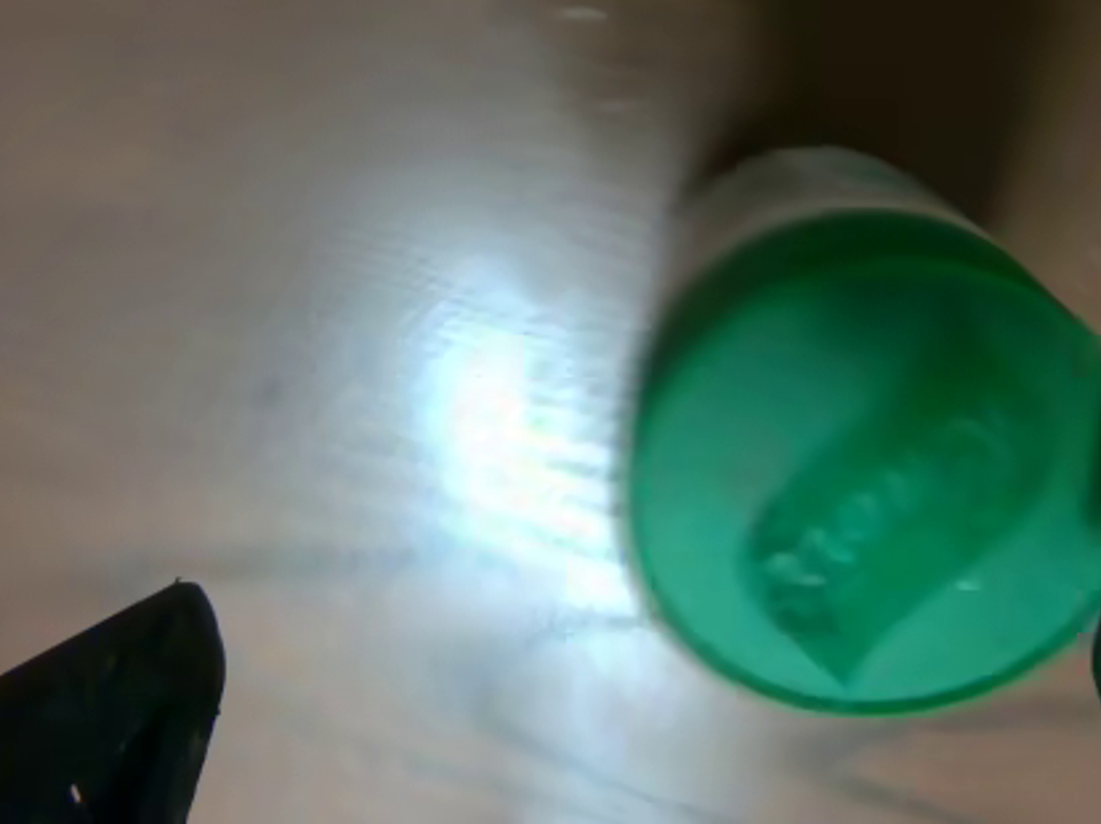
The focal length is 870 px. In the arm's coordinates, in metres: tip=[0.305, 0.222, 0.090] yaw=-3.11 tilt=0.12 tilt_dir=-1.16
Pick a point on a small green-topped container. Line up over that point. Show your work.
Small green-topped container: at (892, 461)
Spot straight below the gripper: (648, 578)
Offset right in the image ≈ 0.028 m
Offset up in the image ≈ 0.018 m
Image right, in the arm's axes = (cos(yaw), sin(yaw)) = (cos(-3.11), sin(-3.11)) = (-1.000, -0.032)
Image up, in the arm's axes = (-sin(yaw), cos(yaw)) = (0.032, -1.000)
Move = offset right · image right + offset up · image up = 0.028 · (-1.000, -0.032) + 0.018 · (0.032, -1.000) = (-0.027, -0.019) m
Goal = tip + move = (0.305, 0.222) + (-0.027, -0.019) = (0.278, 0.203) m
Distance to move = √((-0.027)² + (-0.019)²) = 0.033 m
Already lined up (within 0.02 m)? 0.033 ≥ 0.02, so no
